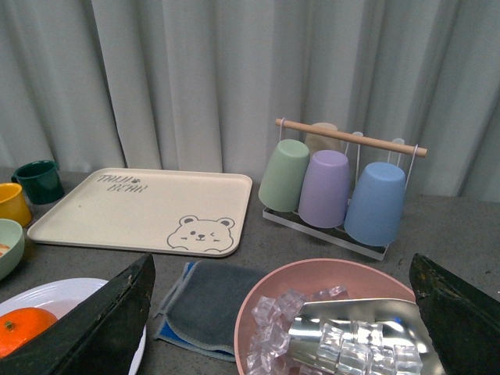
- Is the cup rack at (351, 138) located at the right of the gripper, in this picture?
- yes
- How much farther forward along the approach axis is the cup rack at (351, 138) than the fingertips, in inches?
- around 15.6 inches
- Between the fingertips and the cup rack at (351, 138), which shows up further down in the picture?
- the fingertips
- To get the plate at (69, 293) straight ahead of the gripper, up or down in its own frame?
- down
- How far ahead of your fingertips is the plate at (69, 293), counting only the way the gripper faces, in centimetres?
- around 21.3 centimetres
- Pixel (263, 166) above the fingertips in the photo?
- yes
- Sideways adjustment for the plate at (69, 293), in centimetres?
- left 25.1 centimetres
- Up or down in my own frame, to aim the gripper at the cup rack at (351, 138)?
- down
